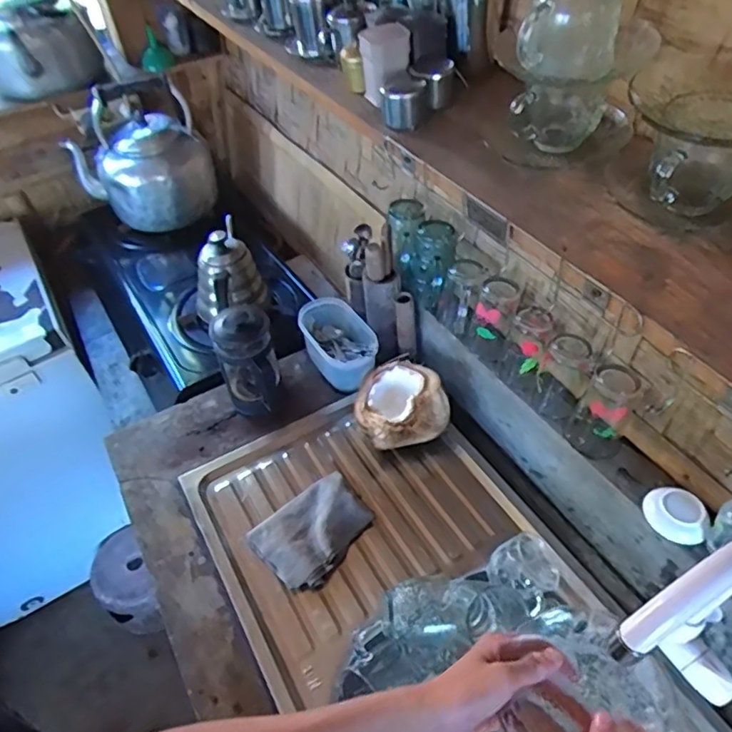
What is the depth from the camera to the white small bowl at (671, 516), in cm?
64.4
